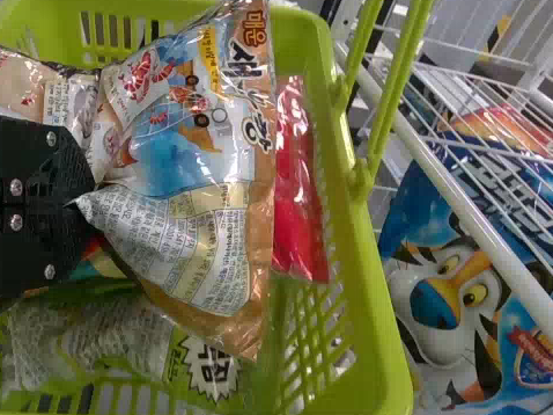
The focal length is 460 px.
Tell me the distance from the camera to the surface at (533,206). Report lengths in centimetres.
Approximately 40.6 cm
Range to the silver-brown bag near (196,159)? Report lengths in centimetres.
Approximately 19.0 cm
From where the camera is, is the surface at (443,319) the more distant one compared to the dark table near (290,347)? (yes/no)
This image doesn't seem to have a dark table in it.
